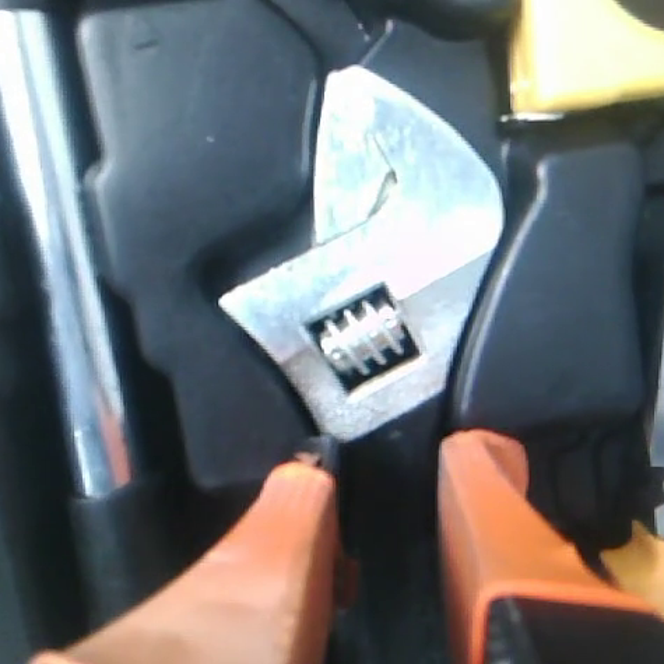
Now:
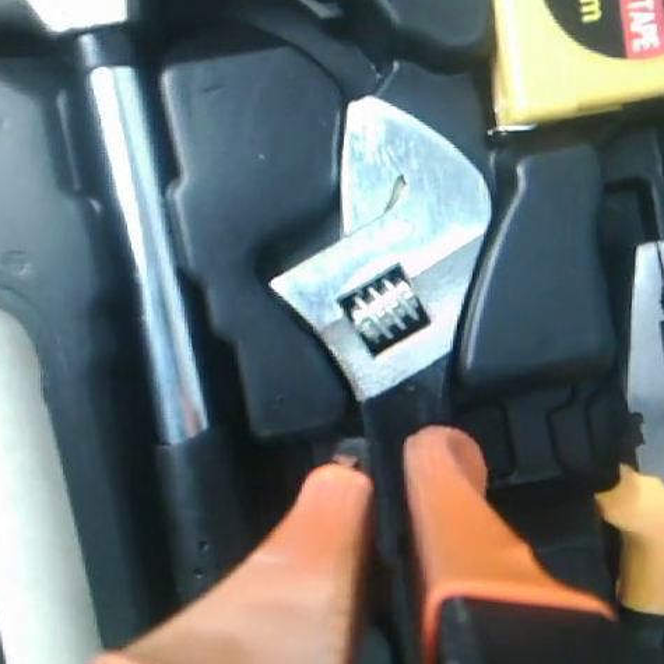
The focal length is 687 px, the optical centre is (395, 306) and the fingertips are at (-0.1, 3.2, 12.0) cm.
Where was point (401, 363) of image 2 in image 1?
[381, 403]
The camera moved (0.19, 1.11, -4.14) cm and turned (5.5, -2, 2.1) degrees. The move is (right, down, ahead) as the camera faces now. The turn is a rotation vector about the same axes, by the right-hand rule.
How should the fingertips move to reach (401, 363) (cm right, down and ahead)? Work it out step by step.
In image 1: (381, 403)
Lens distortion: small
Without the rotation = (381, 403) rotated by (-5.5, 2, -2.1) degrees = (410, 471)
Shift in y = 471 - 363 = 108 px
Pixels from centre = 471 - 306 = 165 px
Depth = (focal length * move down - pixels from centre * move ahead) / shift = (687 * 1.11 - 165 * (-4.14)) / 108 = (762.57 - (-683.1)) / 108 = 1445.67 / 108 = 13.4 cm
Right of the camera = (x - centre x) * depth / focal length = (401 - 395) * 13.4 / 687 = 0.1 cm
Down from the camera = (y - centre y) * depth / focal length = (363 - 306) * 13.4 / 687 = 1.1 cm
From the fingertips = (right, down, depth) - fingertips = (0.1, 1.1, 13.4) - (-0.1, 3.2, 12.0) = (0.2, -2.1, 1.4) cm
Between the fingers? no
